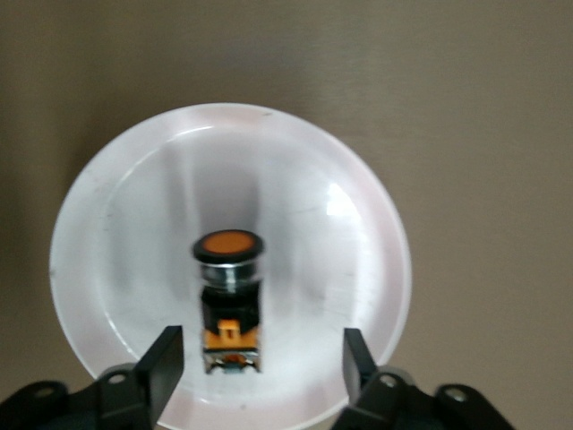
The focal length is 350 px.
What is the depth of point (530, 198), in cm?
19.2
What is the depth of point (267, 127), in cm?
17.0
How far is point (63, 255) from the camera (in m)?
0.18
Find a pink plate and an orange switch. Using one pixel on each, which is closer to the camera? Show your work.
Pink plate: pixel (117, 224), depth ≈ 18.7 cm
Orange switch: pixel (227, 301), depth ≈ 16.2 cm
Comparison: 16.2 < 18.7
Closer to the camera: orange switch
